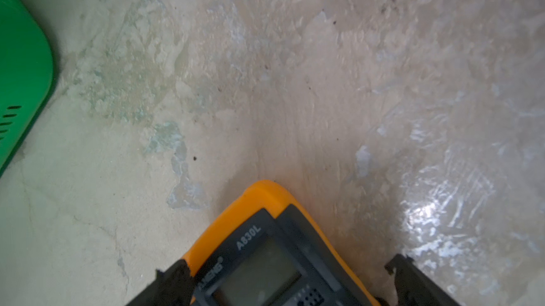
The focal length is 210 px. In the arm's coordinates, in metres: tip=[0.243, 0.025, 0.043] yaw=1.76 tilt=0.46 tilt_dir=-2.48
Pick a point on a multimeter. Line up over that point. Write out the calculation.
Multimeter: pixel (279, 289)
Going straight down, the gripper lands at: (292, 273)
Offset right in the picture ≈ -0.004 m
Offset up in the picture ≈ -0.003 m
Picture right, in the arm's axes = (cos(yaw), sin(yaw)) = (cos(1.76), sin(1.76)) = (-0.188, 0.982)
Picture up, in the arm's axes = (-sin(yaw), cos(yaw)) = (-0.982, -0.188)
Move = offset right × picture right + offset up × picture up = -0.004 × (-0.188, 0.982) + (-0.003) × (-0.982, -0.188) = (0.004, -0.003) m
Target = tip + move = (0.243, 0.025) + (0.004, -0.003) = (0.247, 0.022) m
Length of the move = √(0.004² + (-0.003)²) = 0.005 m
Lined up before moving (within 0.02 m)? 0.005 < 0.02, so yes
